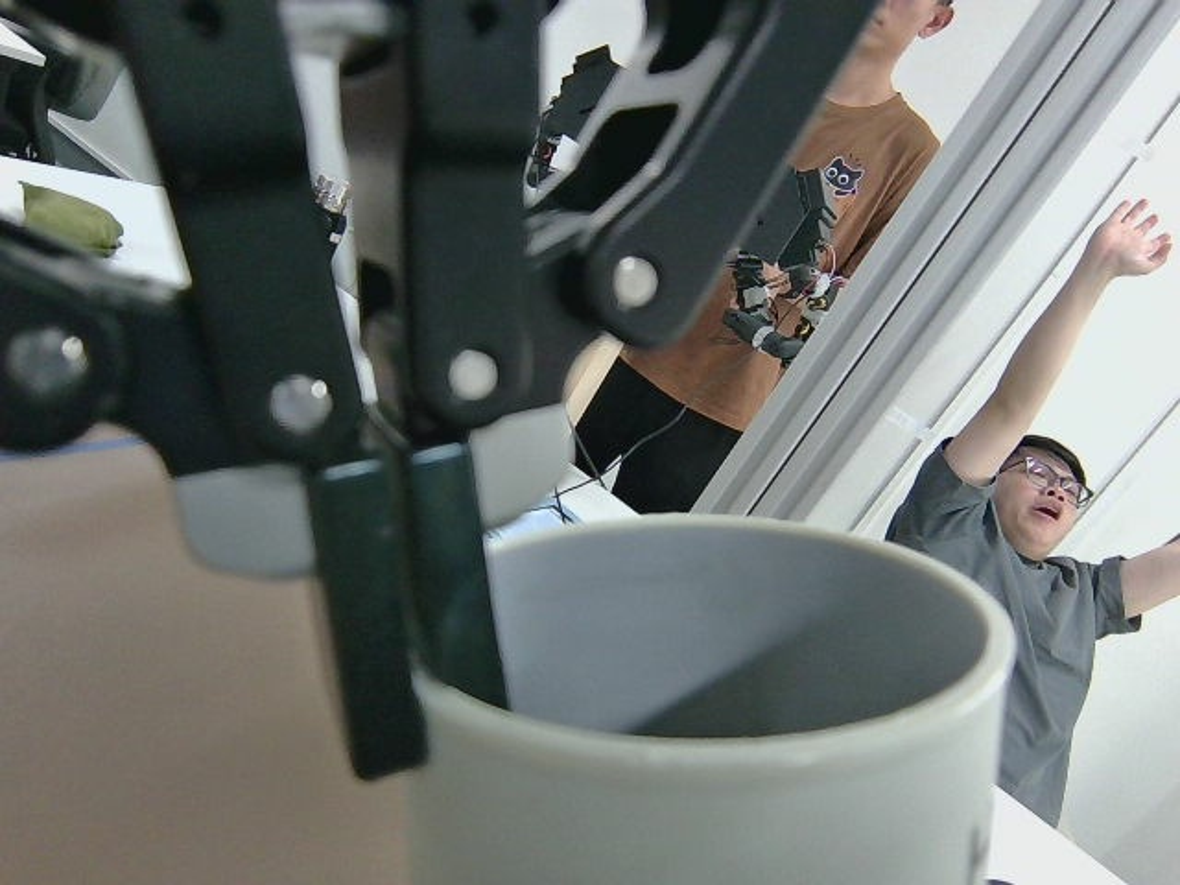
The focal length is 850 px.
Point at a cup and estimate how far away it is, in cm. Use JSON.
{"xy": [751, 699], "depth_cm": 16.8}
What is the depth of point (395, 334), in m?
0.10
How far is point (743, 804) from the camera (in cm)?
9.3
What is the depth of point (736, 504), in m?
0.53
